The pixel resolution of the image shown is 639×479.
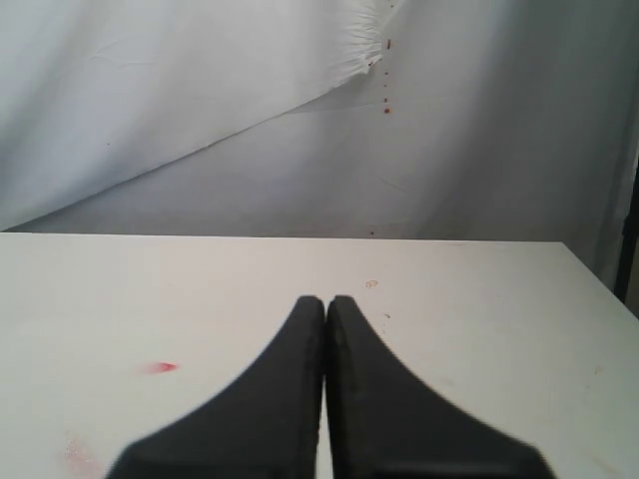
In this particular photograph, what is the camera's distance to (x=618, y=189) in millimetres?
958

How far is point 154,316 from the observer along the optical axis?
53.1cm

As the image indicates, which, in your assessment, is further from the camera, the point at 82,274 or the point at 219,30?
the point at 219,30

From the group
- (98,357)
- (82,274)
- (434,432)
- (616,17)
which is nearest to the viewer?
(434,432)

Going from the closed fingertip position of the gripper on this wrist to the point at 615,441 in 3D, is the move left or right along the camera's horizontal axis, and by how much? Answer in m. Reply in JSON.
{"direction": "right", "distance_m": 0.227}

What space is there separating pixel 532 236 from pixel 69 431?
0.888 meters

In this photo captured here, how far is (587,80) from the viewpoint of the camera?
2.920 feet

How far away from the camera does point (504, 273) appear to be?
0.624 m

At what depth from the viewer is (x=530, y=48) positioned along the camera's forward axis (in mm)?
878

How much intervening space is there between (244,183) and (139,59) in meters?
0.290

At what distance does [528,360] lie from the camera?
46.9 centimetres

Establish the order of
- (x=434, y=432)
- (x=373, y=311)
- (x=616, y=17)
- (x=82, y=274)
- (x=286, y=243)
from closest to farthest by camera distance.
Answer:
(x=434, y=432), (x=373, y=311), (x=82, y=274), (x=286, y=243), (x=616, y=17)

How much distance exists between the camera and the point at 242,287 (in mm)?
587

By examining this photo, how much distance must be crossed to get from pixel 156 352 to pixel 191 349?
33mm

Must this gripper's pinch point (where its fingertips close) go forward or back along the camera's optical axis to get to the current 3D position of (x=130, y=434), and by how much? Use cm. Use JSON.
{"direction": "forward", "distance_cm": 26.4}

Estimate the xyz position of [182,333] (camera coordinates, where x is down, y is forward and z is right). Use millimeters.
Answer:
(116, 504, -139)

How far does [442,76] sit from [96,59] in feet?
2.052

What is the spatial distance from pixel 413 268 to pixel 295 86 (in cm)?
44.2

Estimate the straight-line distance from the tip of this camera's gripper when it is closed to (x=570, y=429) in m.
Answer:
0.361

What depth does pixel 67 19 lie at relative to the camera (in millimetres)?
867

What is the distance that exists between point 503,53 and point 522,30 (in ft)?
0.154

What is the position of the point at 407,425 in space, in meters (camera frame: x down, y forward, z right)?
(0.026, 0.063, 0.011)

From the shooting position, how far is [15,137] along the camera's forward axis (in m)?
0.941

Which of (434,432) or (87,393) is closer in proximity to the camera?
(434,432)

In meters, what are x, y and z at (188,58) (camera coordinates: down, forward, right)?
(-0.291, 0.891, -0.234)

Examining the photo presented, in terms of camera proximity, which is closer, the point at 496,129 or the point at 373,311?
the point at 373,311

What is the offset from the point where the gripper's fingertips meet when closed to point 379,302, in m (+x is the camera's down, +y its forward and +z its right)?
(0.061, 0.439, 0.068)
